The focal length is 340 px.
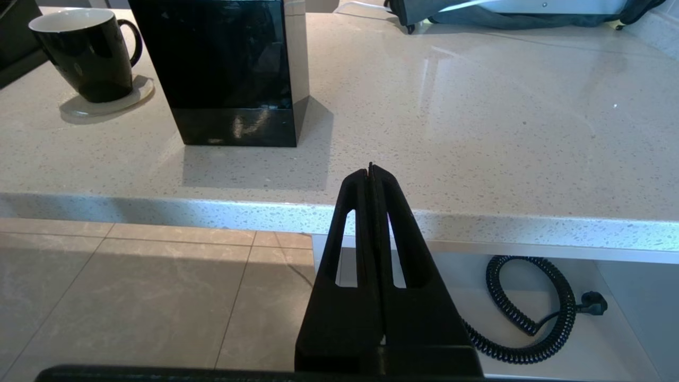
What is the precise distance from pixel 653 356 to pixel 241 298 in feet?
3.554

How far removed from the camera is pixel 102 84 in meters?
0.435

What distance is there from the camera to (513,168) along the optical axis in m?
0.352

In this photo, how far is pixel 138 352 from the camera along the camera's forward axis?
1.077 metres

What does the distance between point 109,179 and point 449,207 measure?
33.6 centimetres

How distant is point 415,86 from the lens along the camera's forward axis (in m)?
0.483

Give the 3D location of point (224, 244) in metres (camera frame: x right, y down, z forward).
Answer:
(-0.455, 0.199, 1.342)

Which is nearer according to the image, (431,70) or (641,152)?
(641,152)

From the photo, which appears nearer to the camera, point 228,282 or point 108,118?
point 108,118

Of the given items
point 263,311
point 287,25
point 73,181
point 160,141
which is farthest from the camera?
point 263,311

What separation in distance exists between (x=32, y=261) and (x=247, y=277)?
84.0 centimetres

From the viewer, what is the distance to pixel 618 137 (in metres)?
0.391

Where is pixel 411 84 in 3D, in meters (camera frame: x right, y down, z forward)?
(0.103, -0.157, 0.488)

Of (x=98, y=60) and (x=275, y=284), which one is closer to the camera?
(x=98, y=60)

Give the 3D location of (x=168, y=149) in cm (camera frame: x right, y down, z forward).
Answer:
(-19.0, -4.9, 37.7)

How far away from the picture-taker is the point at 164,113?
1.405 feet

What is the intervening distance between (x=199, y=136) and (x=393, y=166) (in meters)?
0.214

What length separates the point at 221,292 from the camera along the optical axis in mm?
1208

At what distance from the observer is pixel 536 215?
1.003ft

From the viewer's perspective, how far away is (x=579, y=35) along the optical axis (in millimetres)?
638

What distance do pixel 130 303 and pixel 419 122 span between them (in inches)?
47.98

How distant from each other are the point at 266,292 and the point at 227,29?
105.1 centimetres

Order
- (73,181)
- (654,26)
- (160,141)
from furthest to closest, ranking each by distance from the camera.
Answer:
(654,26) → (160,141) → (73,181)
